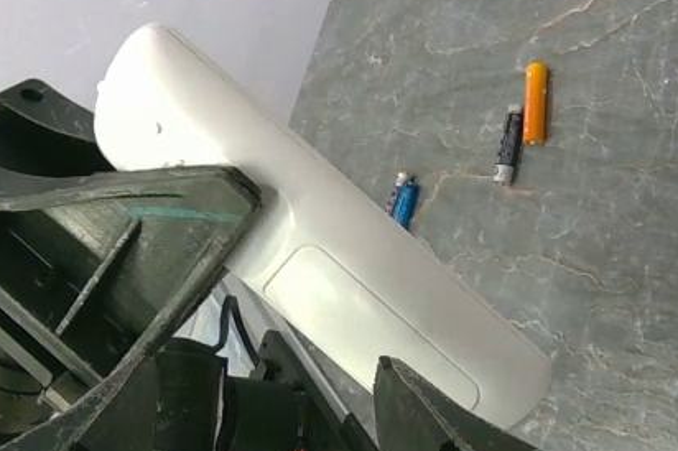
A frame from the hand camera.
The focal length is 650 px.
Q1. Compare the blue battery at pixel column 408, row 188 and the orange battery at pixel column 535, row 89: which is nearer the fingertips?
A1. orange battery

